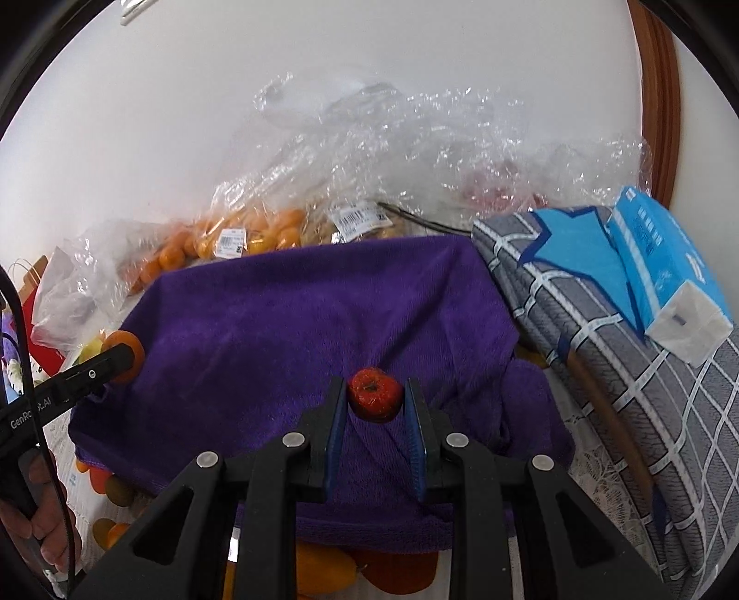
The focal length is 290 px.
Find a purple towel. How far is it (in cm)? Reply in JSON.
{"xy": [245, 342], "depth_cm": 20.6}
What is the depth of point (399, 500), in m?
0.114
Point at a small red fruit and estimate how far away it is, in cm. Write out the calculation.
Location: (375, 394)
Opposite edges: (350, 380), (398, 412)
Span in the image = sqrt((398 - 350)^2 + (412 - 380)^2) = 58 px
True span: about 2.3 cm
Depth = focal length * true span / span in the image = 290 * 2.3 / 58 = 11.5 cm
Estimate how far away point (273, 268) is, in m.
0.241
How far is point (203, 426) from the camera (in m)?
0.155
